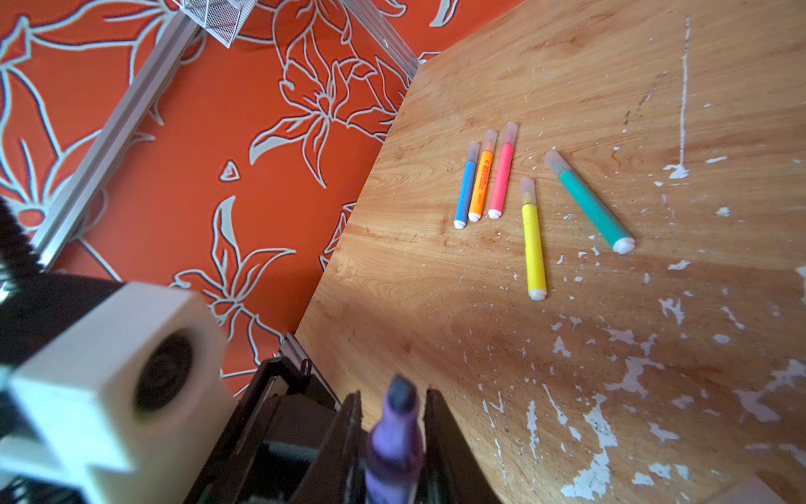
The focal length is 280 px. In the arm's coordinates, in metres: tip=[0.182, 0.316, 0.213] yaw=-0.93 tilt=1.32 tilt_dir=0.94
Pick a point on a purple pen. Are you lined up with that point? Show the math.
Purple pen: pixel (396, 455)
Spot straight below the gripper: (600, 455)
Error right in the image: about 0.021 m, ignoring height (the point only appears left of the landing spot because of the viewpoint)
Error up in the image: about -0.016 m
Image right, in the arm's axes = (cos(yaw), sin(yaw)) = (cos(-0.93), sin(-0.93)) = (0.598, -0.802)
Image up, in the arm's axes = (-sin(yaw), cos(yaw)) = (0.802, 0.598)
Move = error right * image right + error up * image up = 0.021 * (0.598, -0.802) + (-0.016) * (0.802, 0.598) = (0.000, -0.026) m
Goal = tip + move = (0.182, 0.316) + (0.000, -0.026) = (0.182, 0.290) m
Distance to move = sqrt(0.000^2 + (-0.026)^2) = 0.026 m
Lined up (within 0.02 m)? 0.026 >= 0.02, so no
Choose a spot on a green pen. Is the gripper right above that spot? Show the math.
Green pen: pixel (617, 235)
Spot straight below the gripper: (600, 455)
Error right in the image: about 0.077 m
Error up in the image: about 0.131 m
Image right, in the arm's axes = (cos(yaw), sin(yaw)) = (cos(-0.93), sin(-0.93)) = (0.598, -0.802)
Image up, in the arm's axes = (-sin(yaw), cos(yaw)) = (0.802, 0.598)
Move = error right * image right + error up * image up = 0.077 * (0.598, -0.802) + 0.131 * (0.802, 0.598) = (0.151, 0.017) m
Goal = tip + move = (0.182, 0.316) + (0.151, 0.017) = (0.333, 0.333) m
Distance to move = sqrt(0.151^2 + 0.017^2) = 0.152 m
Lined up (within 0.02 m)? 0.152 >= 0.02, so no
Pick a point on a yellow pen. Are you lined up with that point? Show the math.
Yellow pen: pixel (535, 271)
Spot straight below the gripper: (600, 455)
Error right in the image: about 0.008 m, ignoring height (the point only appears left of the landing spot because of the viewpoint)
Error up in the image: about 0.134 m
Image right, in the arm's axes = (cos(yaw), sin(yaw)) = (cos(-0.93), sin(-0.93)) = (0.598, -0.802)
Image up, in the arm's axes = (-sin(yaw), cos(yaw)) = (0.802, 0.598)
Move = error right * image right + error up * image up = 0.008 * (0.598, -0.802) + 0.134 * (0.802, 0.598) = (0.112, 0.074) m
Goal = tip + move = (0.182, 0.316) + (0.112, 0.074) = (0.294, 0.390) m
Distance to move = sqrt(0.112^2 + 0.074^2) = 0.134 m
Lined up (within 0.02 m)? 0.134 >= 0.02, so no
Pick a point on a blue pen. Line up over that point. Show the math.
Blue pen: pixel (466, 195)
Spot straight below the gripper: (600, 455)
Error right in the image: about -0.040 m
Error up in the image: about 0.278 m
Image right, in the arm's axes = (cos(yaw), sin(yaw)) = (cos(-0.93), sin(-0.93)) = (0.598, -0.802)
Image up, in the arm's axes = (-sin(yaw), cos(yaw)) = (0.802, 0.598)
Move = error right * image right + error up * image up = -0.040 * (0.598, -0.802) + 0.278 * (0.802, 0.598) = (0.199, 0.198) m
Goal = tip + move = (0.182, 0.316) + (0.199, 0.198) = (0.381, 0.514) m
Distance to move = sqrt(0.199^2 + 0.198^2) = 0.281 m
Lined up to begin with (within 0.02 m)? 0.281 >= 0.02, so no
